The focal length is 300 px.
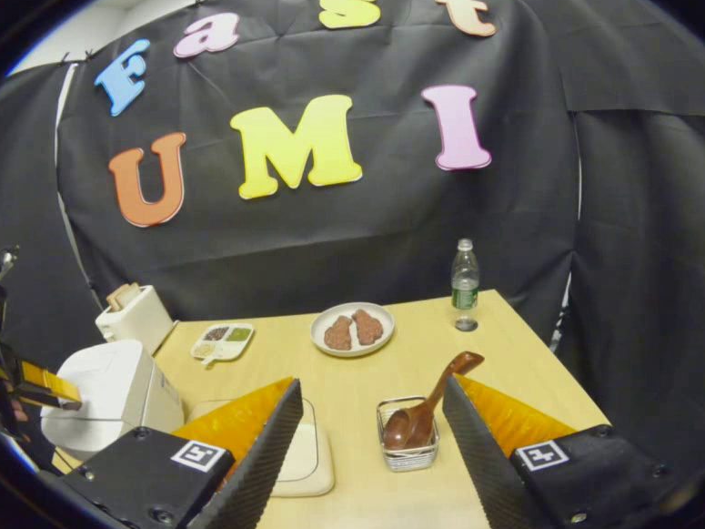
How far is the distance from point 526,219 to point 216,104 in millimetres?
1061

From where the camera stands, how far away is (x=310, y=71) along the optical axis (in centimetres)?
69.7

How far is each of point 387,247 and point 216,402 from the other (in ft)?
2.107

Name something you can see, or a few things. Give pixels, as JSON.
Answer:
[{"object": "tabletop", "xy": [368, 517]}]

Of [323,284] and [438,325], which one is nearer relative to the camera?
[438,325]

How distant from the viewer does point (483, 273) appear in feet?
2.868

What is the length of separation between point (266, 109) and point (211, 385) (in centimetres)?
83.3

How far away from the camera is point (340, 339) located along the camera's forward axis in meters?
0.647

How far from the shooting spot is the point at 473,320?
2.045ft

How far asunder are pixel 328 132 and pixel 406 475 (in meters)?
0.896

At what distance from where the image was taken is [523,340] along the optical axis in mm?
531

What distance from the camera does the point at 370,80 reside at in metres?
0.714

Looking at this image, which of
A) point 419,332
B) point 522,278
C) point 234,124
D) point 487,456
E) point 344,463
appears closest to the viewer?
point 487,456

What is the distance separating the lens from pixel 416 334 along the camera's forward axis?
63.3cm

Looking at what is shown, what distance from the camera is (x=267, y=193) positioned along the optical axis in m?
0.796

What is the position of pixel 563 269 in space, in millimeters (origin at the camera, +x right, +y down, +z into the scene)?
(771, 16, 871)

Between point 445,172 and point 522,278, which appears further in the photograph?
point 522,278

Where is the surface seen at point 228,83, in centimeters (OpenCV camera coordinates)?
(-39.2, -63.2, 67.6)
